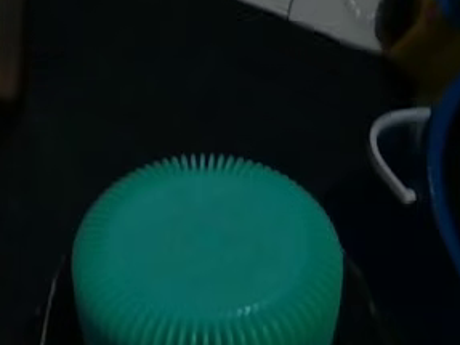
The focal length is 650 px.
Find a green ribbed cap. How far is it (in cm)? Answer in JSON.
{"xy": [207, 259], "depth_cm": 6.7}
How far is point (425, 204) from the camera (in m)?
0.623
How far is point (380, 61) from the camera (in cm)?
90.6
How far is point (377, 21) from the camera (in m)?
0.914
